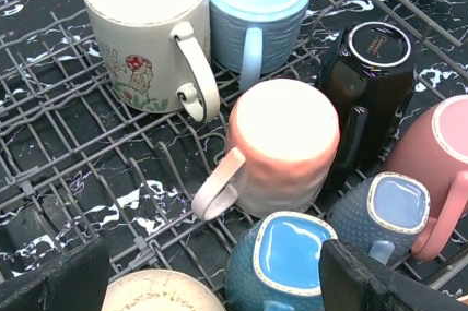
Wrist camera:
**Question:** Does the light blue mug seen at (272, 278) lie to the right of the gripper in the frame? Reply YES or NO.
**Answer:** YES

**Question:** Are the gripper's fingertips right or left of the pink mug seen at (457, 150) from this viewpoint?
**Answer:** left

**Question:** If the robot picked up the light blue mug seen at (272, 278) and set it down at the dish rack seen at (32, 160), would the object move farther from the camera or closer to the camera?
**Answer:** farther

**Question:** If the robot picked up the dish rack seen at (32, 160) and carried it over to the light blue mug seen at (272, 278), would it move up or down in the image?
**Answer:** down

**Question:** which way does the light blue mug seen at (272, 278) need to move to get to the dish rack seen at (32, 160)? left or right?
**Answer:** left

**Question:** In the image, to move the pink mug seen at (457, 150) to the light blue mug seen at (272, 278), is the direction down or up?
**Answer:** down

